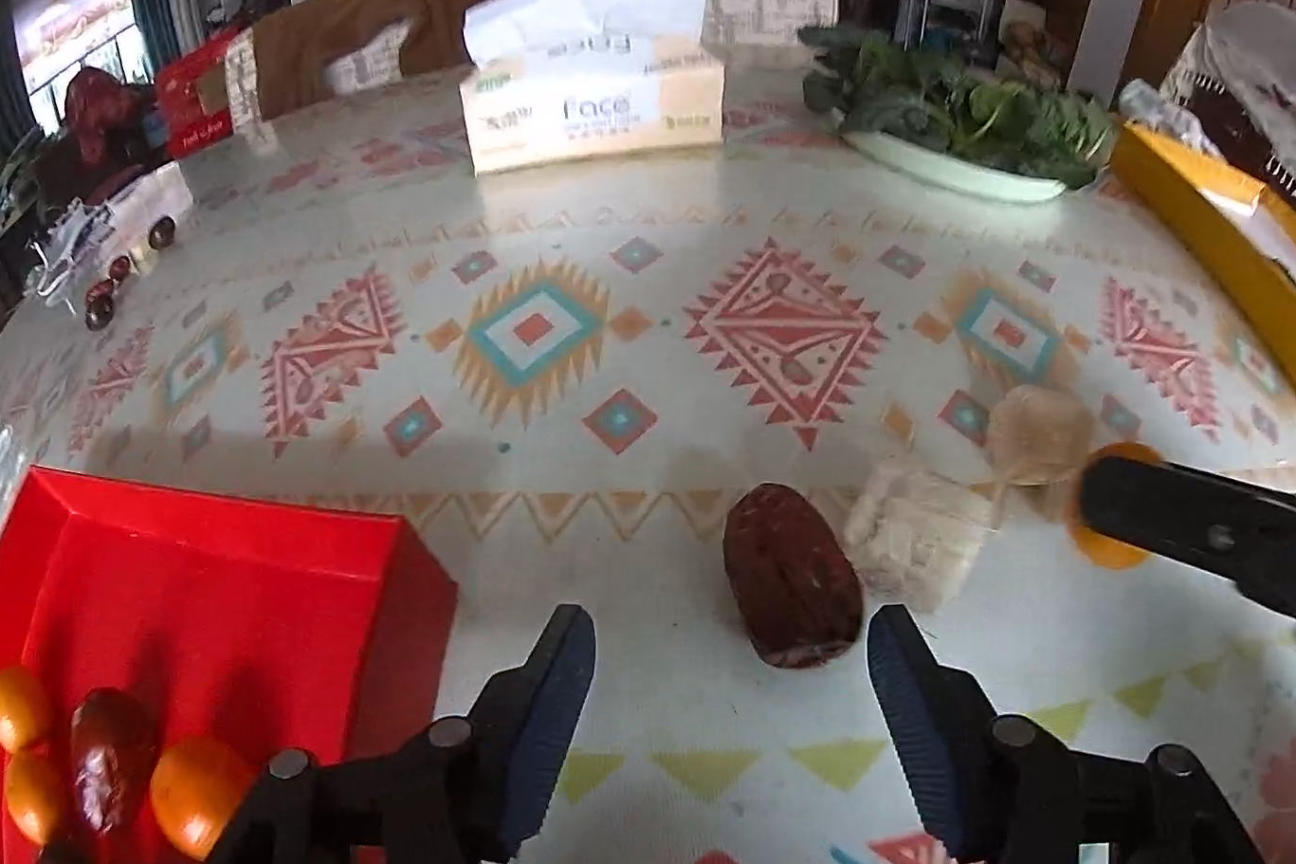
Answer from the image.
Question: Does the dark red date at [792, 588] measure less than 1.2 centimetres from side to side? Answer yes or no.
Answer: No.

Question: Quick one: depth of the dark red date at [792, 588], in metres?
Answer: The depth is 0.121 metres.

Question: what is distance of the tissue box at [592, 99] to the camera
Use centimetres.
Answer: Its depth is about 25.1 centimetres.

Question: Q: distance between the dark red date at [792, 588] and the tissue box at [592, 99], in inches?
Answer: Just about 10.4 inches.

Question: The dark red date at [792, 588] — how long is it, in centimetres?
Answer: Best guess, 4.3 centimetres.

